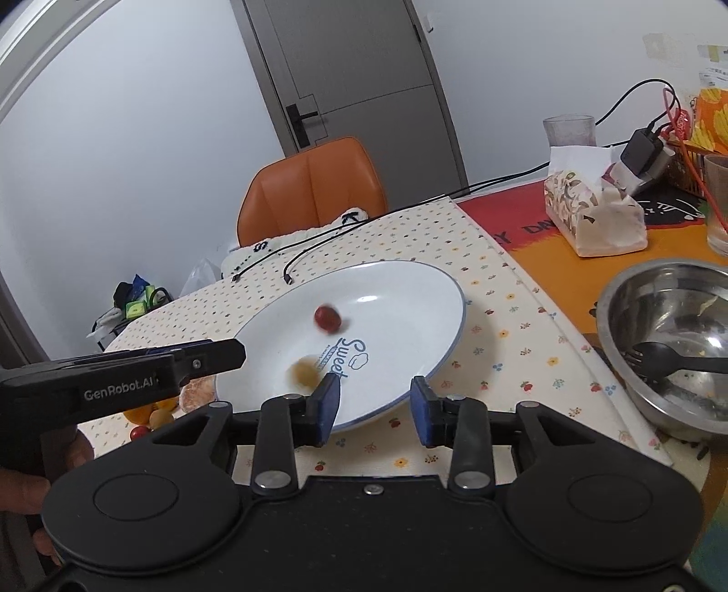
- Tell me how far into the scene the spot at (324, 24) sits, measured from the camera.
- 1.279 meters
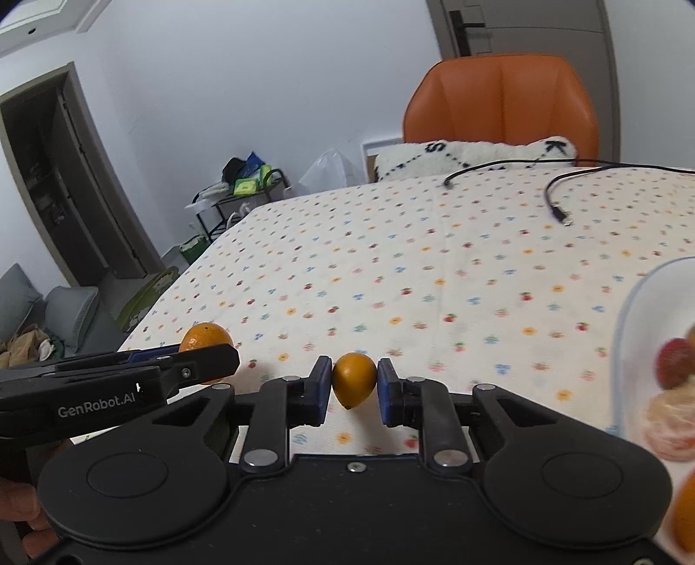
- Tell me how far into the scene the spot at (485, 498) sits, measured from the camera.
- 0.044 meters
